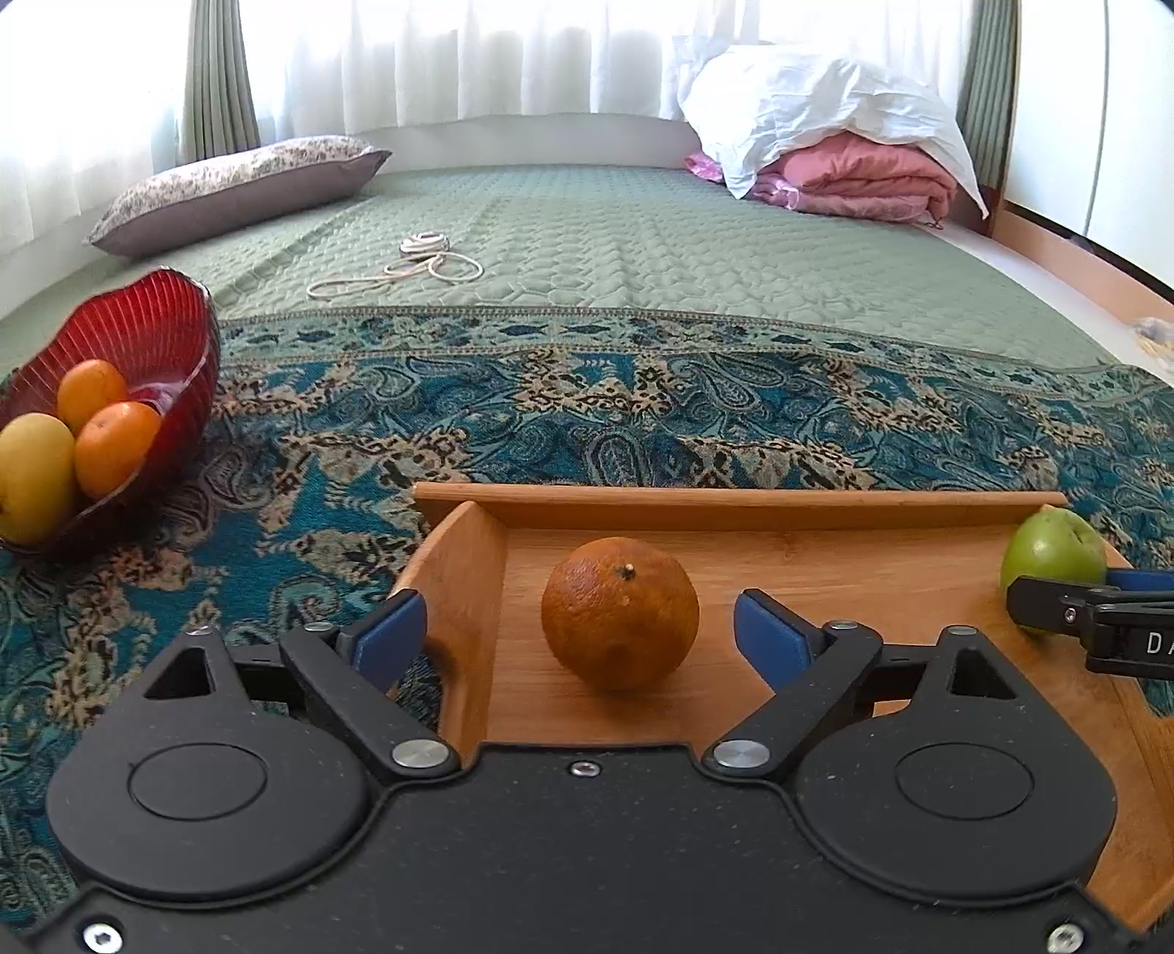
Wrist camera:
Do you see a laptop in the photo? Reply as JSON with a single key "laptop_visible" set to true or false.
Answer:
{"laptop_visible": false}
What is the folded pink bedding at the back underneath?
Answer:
The folded pink bedding is under a white pillow or cloth.
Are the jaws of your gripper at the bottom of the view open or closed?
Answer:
The gripper's jaws are open.
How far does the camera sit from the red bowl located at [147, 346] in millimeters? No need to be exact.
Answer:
Approximately 301 millimeters
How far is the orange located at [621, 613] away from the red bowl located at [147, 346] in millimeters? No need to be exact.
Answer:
Approximately 383 millimeters
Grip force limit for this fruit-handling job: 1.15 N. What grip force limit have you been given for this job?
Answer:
The grip force limit is 1.15 N.
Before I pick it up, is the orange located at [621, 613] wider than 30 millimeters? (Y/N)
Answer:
Y
